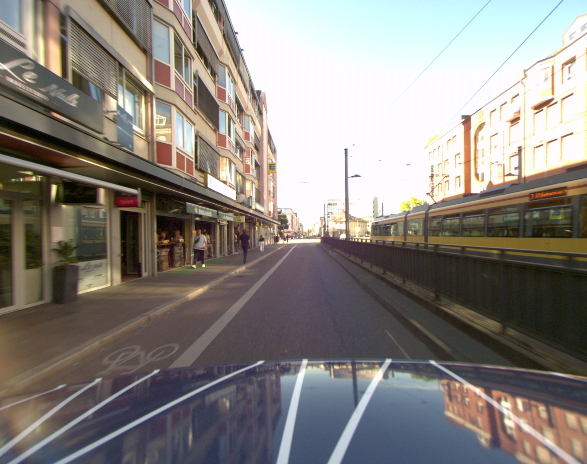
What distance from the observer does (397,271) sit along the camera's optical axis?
19.0 feet

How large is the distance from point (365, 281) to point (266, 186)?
972 inches

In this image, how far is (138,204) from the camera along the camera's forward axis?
7.65m

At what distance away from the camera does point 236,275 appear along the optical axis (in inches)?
419

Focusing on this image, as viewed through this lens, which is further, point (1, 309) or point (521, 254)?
point (521, 254)

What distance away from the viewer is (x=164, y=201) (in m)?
9.56

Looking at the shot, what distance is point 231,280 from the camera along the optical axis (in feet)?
31.9

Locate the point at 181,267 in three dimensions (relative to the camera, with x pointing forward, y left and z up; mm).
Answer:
(11438, 5037, -1630)

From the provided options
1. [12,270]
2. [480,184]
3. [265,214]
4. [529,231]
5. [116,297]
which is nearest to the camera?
[12,270]

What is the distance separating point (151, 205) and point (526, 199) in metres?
13.4

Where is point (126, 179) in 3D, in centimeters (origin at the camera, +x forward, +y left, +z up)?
(663, 429, 134)

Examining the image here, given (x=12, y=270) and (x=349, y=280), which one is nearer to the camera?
(x=12, y=270)

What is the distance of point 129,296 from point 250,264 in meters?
7.14

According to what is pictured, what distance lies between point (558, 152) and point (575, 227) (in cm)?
2173

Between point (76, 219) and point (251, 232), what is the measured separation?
19.3 m

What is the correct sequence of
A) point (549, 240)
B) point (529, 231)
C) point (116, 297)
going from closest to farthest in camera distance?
point (116, 297) < point (549, 240) < point (529, 231)

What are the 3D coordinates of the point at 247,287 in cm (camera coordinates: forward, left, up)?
(826, 150, -185)

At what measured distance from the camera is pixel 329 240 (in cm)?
2350

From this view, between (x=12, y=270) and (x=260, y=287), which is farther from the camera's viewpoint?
(x=260, y=287)

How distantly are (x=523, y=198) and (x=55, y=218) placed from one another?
45.7 ft

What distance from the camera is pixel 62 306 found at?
18.1 ft

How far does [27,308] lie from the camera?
5.32 m

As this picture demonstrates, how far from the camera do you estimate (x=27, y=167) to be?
5.23m
